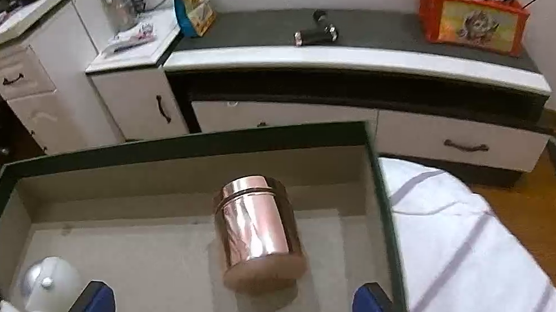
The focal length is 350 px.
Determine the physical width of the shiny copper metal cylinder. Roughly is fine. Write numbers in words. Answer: Forty millimetres.
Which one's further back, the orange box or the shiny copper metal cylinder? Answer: The orange box.
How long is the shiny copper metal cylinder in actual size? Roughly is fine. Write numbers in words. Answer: Sixty-five millimetres.
